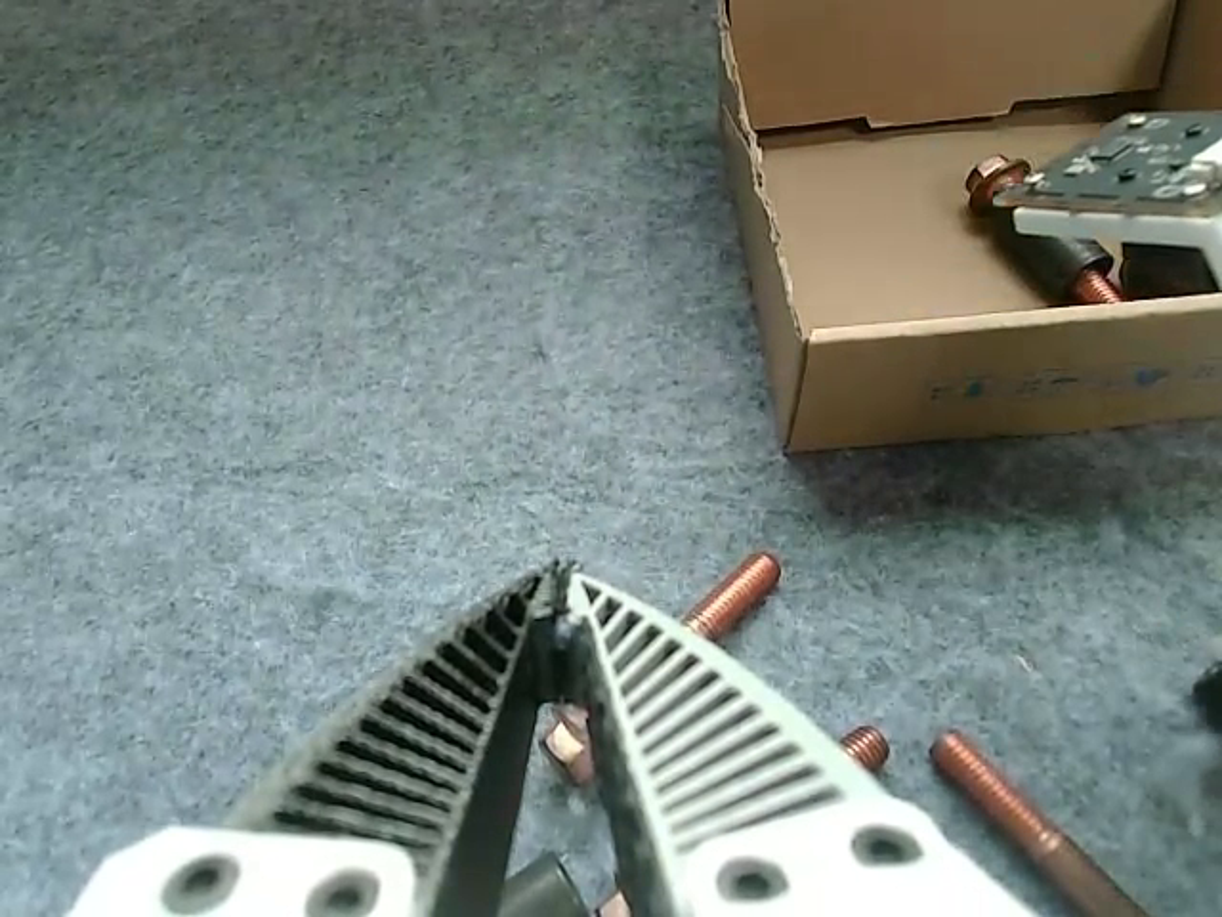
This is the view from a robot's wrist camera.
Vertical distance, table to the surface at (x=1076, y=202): 0.10 meters.
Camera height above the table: 0.21 meters.
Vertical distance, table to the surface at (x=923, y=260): 0.00 meters.
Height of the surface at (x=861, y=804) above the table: 0.12 meters.
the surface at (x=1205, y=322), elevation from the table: 0.05 meters.
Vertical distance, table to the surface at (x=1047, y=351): 0.04 meters.
